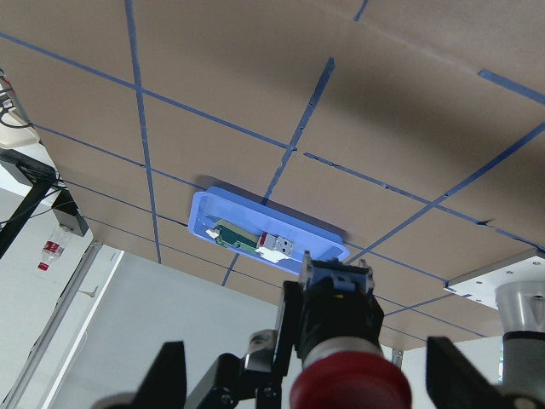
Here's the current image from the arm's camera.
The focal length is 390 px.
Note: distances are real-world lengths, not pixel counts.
- Tell me how far it is between the point at (174, 18) and the point at (421, 65).
- Estimated: 27.7 cm.
- When you look at this picture and think about how far things are from the camera, which would you say is nearer, the point at (384, 47) or the point at (180, 270)?
- Going with the point at (384, 47).
- From the camera's viewpoint, is the point at (416, 296) closer in than the point at (421, 65)?
- no
- How far off is the point at (444, 116) from whoever took this picture?
- I'd estimate 45.8 cm.
- How far apart are the point at (435, 89) and the point at (180, 270) in real space, point to point?
- I'd say 117.9 cm.
- Can you tell how far the point at (174, 18) is from the camera?
- 44.6 cm, roughly.
